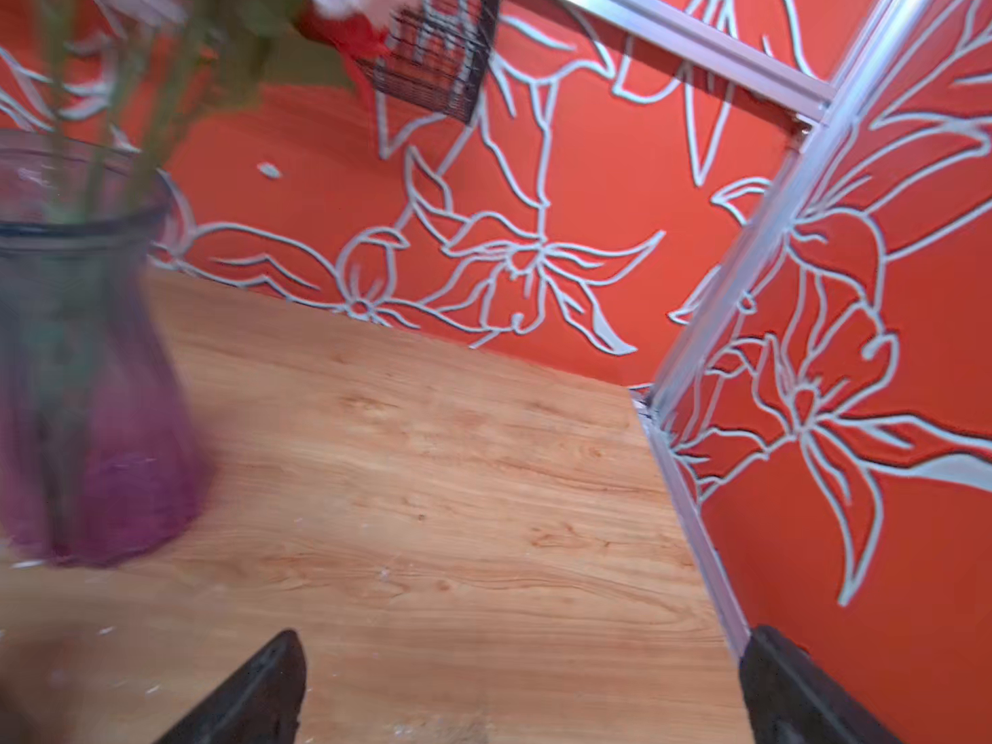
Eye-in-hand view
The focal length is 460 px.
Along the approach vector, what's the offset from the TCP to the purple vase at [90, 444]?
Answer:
approximately 0.154 m
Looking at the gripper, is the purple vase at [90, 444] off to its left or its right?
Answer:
left
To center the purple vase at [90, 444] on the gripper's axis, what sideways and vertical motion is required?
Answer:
left 0.249 m, down 0.051 m
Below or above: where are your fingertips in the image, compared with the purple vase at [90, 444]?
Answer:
below
